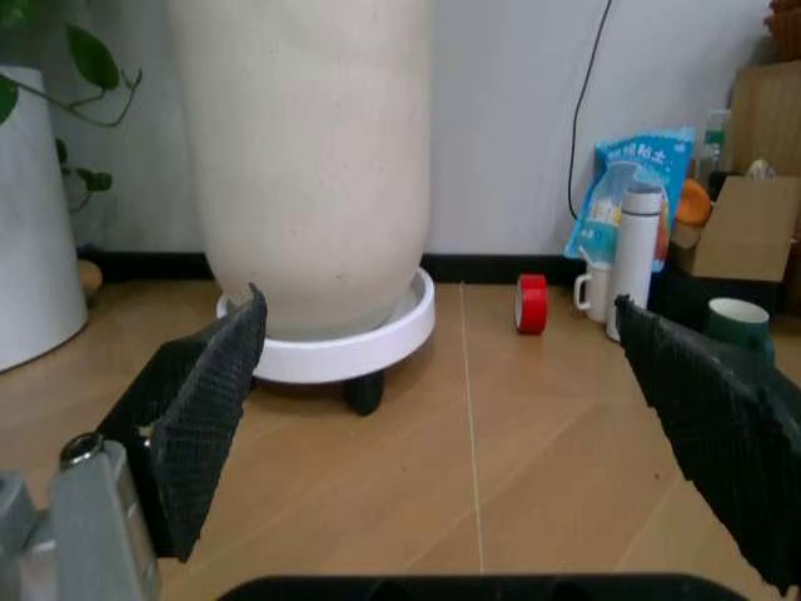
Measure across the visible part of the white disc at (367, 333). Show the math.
Real size ~ 29.0 cm
Edge pixels: (266, 380), (434, 303)
Apparent size = sqrt((434 - 266)**2 + (380 - 303)**2) = 185 px
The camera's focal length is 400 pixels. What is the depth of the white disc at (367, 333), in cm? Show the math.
Distance = focal length * real size / apparent size = 400 * 29.0 / 185 = 62.7 cm
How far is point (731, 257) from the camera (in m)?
0.72
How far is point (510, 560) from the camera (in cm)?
43.6
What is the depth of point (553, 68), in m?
0.93
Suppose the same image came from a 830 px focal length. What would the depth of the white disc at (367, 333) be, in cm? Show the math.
Distance = focal length * real size / apparent size = 830 * 29.0 / 185 = 130.1 cm
